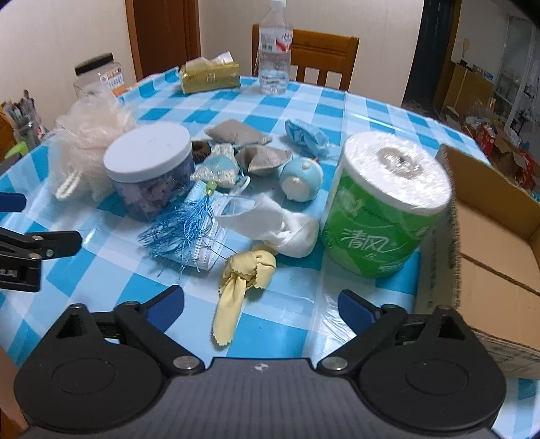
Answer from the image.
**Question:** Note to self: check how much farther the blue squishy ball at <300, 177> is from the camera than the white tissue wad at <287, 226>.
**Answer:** 34 millimeters.

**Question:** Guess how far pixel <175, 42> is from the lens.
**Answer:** 1563 millimeters.

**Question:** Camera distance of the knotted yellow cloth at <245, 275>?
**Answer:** 195 millimeters.

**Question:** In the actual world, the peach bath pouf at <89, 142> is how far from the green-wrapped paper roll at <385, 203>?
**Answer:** 295 millimeters.

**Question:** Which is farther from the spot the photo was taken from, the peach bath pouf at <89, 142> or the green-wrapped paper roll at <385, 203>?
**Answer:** The peach bath pouf.

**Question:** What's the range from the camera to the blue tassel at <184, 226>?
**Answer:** 214 millimeters.

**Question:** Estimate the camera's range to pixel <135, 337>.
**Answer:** 71 millimeters.

